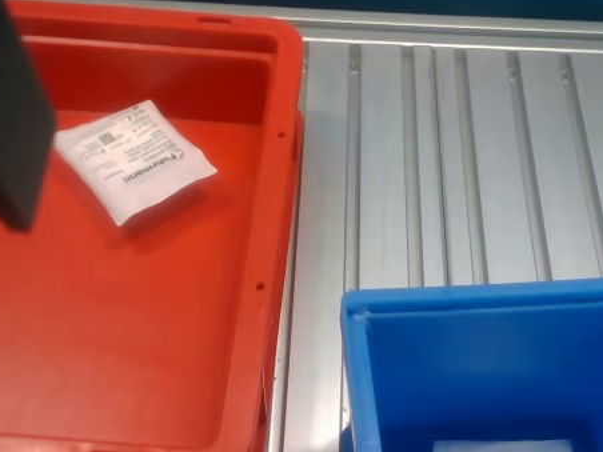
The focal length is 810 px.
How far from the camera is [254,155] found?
55.4 centimetres

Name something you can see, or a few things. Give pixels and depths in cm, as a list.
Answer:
- blue box (516, 318): 35.1 cm

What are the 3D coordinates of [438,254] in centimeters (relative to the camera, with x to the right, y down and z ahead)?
(8.6, 1.8, 51.0)

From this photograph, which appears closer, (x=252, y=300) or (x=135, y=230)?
(x=252, y=300)

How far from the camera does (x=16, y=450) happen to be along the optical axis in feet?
1.150

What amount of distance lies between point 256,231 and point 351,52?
247mm

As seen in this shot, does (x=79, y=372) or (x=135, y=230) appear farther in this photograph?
(x=135, y=230)

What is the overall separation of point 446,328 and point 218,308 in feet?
0.561

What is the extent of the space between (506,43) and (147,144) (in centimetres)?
28.8

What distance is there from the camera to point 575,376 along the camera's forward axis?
0.397m

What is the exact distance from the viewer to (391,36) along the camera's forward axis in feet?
2.058

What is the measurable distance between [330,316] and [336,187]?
0.327 ft

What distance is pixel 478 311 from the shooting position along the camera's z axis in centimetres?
34.5

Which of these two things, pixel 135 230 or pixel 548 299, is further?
pixel 135 230

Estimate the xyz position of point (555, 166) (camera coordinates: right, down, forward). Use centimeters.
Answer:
(17.5, -4.1, 55.4)

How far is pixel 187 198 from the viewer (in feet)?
1.743

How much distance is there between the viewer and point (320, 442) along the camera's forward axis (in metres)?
0.436

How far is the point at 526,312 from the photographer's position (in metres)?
0.347
